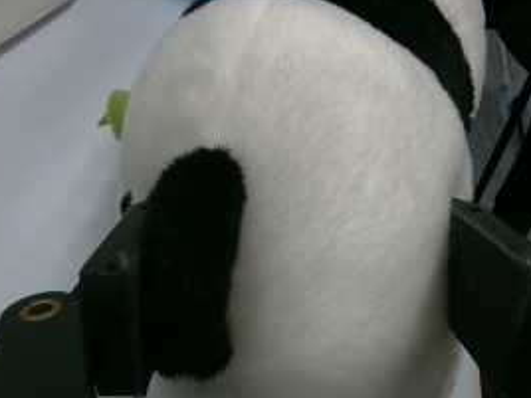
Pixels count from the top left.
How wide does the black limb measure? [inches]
I'd say 0.7 in.

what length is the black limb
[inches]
around 1.7 in

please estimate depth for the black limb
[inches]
Approximately 3.0 in.

